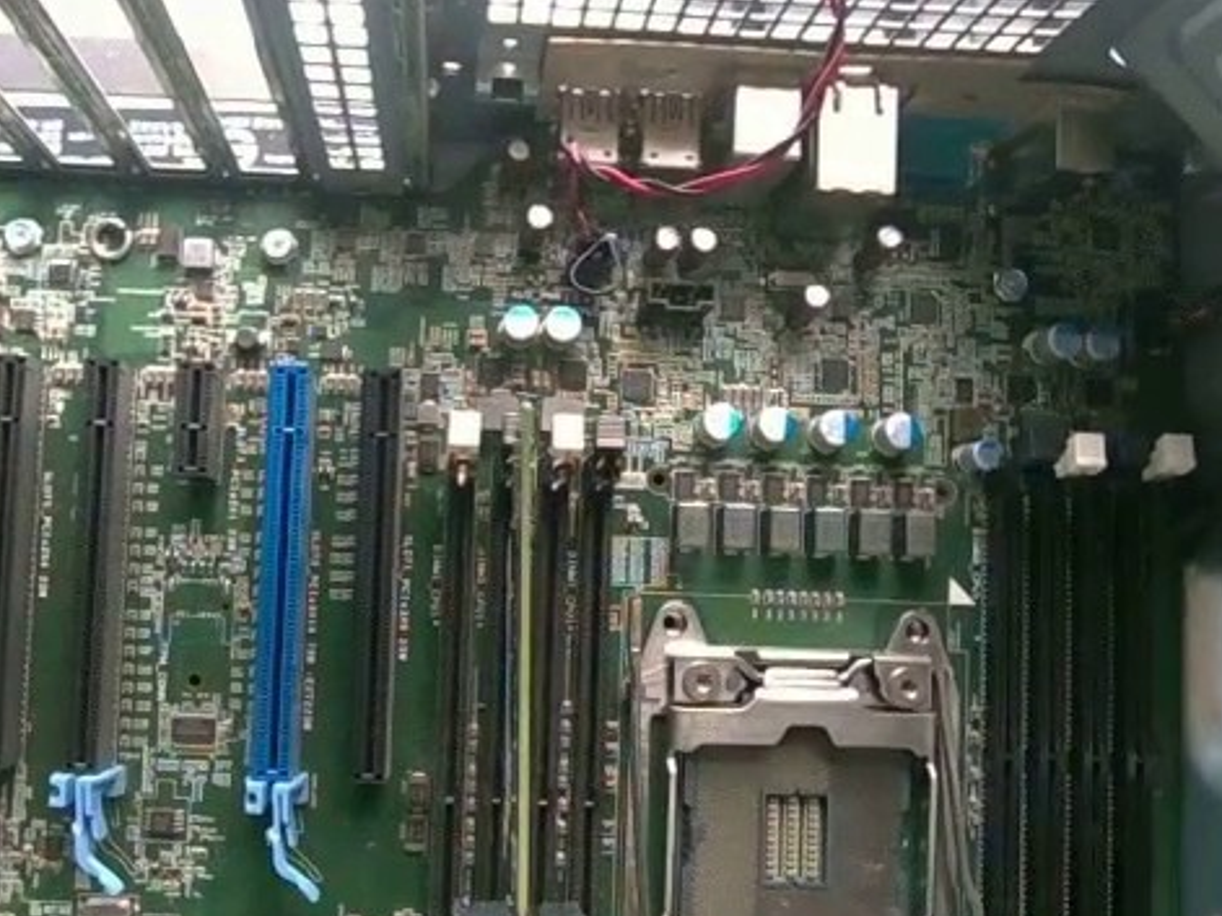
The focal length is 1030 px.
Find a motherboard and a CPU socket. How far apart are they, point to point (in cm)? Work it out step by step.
Motherboard: at (216, 302), depth ≈ 23.4 cm
CPU socket: at (787, 821), depth ≈ 22.9 cm
Gap across the image ≈ 17.5 cm
Depth gap = 23.4 − 22.9 = 0.5 cm
Distance = √(gap across the image² + depth gap²) = √(17.5² + 0.5²) = 17.5 cm
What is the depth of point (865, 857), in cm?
22.8
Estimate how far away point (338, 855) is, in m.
0.227
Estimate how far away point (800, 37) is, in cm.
20.1
